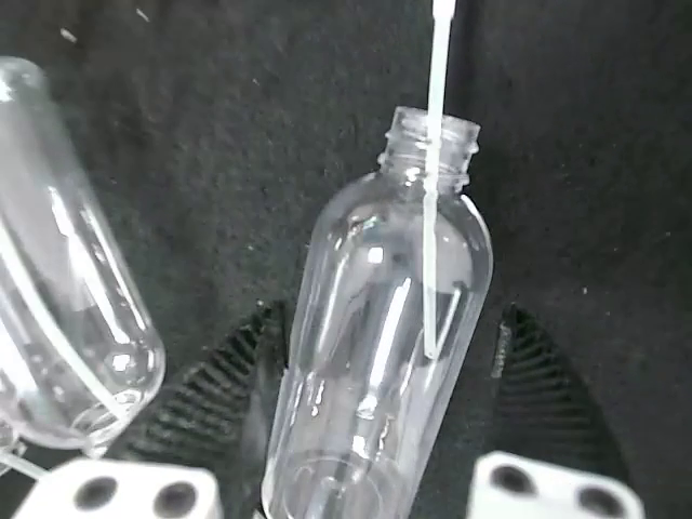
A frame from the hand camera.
**Is the point at (637, 183) out past 8.9 inches from the camera? Return a boolean.**
False

**Compute the depth of the point at (488, 158) in camera coordinates. I need it in inches. No need to be exact. Tell me briefly.**
I'd say 5 inches.

**From the camera, how far is the point at (150, 254), in inches? No need to be exact. Tell me briefly.**
I'd estimate 6 inches.

**What is the direct line distance between the point at (150, 254) and the point at (466, 78), in inches? No need to be exact. Tell me briefly.**
Close to 4 inches.

